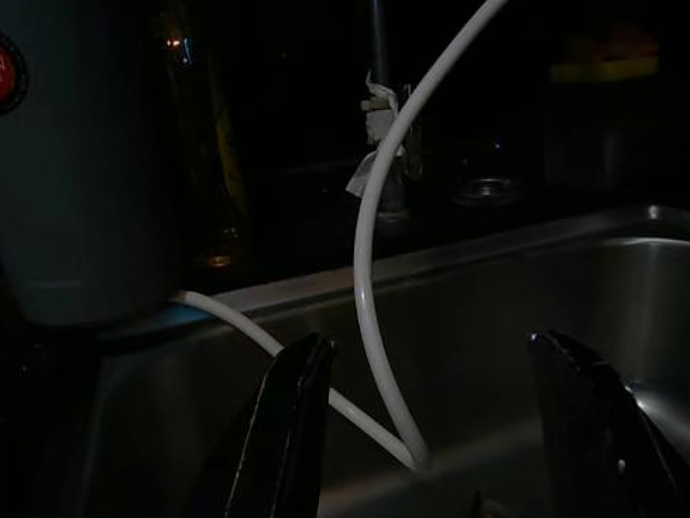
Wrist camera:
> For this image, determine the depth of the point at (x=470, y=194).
53.6 cm.
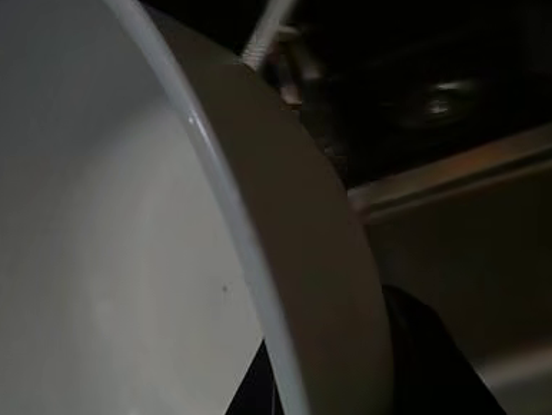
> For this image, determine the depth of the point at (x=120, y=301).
16.8 cm.
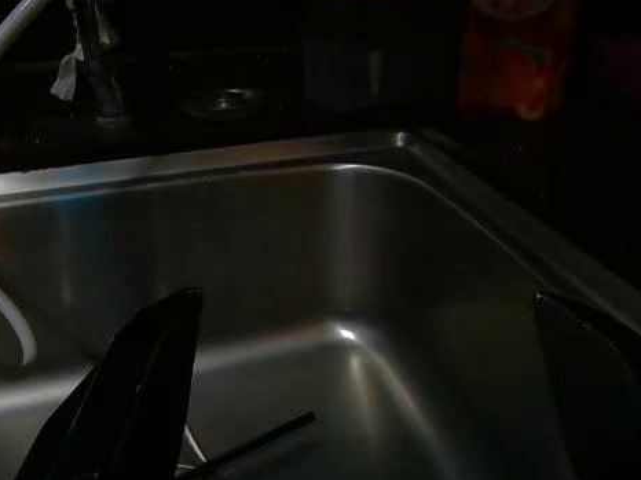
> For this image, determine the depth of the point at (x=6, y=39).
33.0 cm.
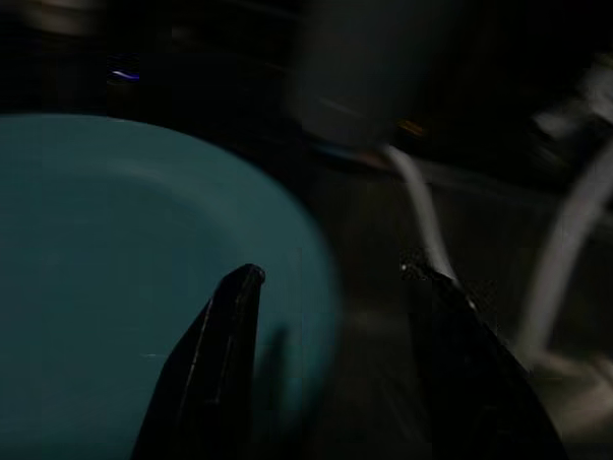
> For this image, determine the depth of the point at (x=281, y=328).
15.1 cm.
